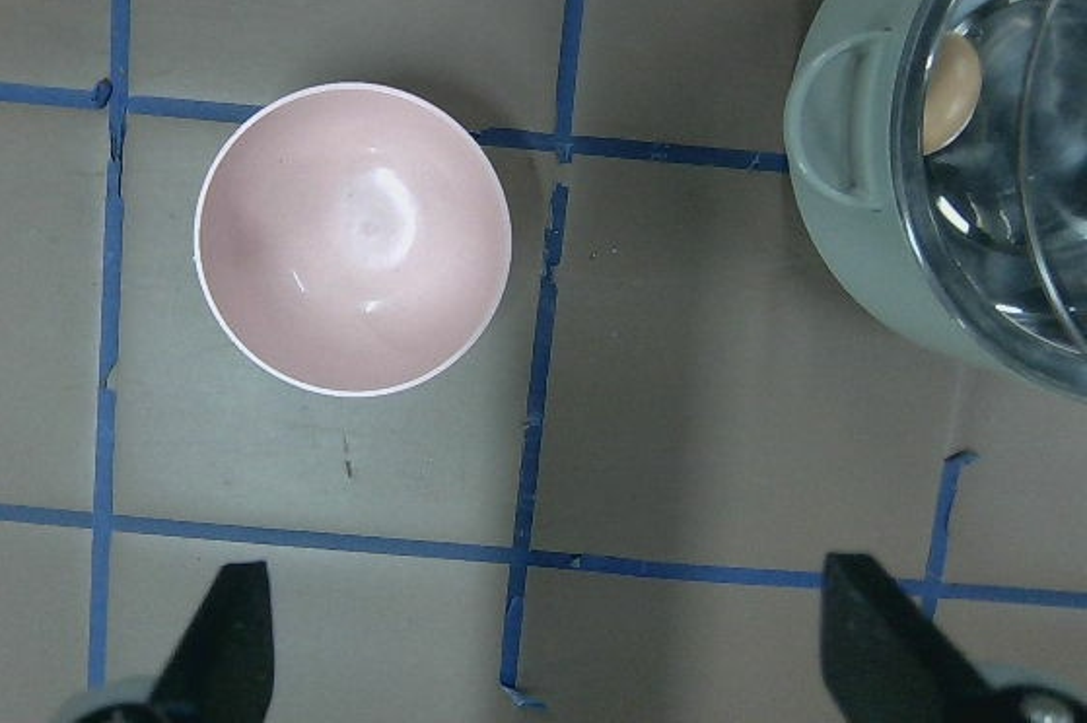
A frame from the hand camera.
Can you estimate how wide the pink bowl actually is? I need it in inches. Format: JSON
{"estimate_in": 6}
